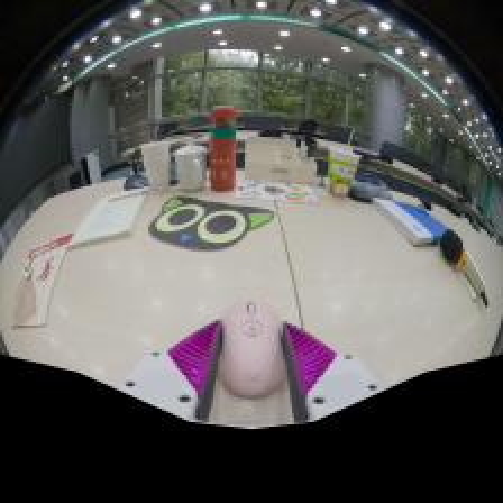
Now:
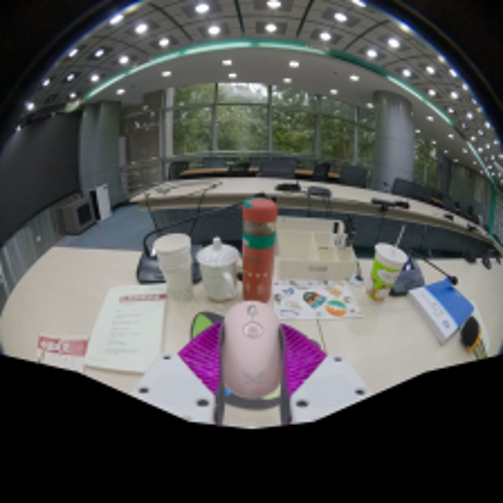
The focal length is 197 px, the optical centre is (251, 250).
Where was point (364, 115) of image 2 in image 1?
[357, 84]
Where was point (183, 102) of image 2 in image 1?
[172, 69]
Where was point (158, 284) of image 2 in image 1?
[142, 188]
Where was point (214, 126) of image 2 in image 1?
[203, 90]
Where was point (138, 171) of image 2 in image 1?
[127, 136]
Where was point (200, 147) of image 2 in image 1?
[190, 110]
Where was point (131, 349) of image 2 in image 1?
[110, 223]
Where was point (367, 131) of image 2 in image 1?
[360, 100]
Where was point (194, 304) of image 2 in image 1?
[169, 194]
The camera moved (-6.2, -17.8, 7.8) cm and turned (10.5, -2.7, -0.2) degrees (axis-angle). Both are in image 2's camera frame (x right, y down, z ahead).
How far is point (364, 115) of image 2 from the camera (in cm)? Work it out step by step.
Match in image 1: (357, 84)
Lens distortion: too large to triangulate
Depth ≈ 383.7 cm
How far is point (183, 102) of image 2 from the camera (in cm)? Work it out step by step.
Match in image 1: (172, 69)
Lens distortion: too large to triangulate
Depth ≈ 362.1 cm
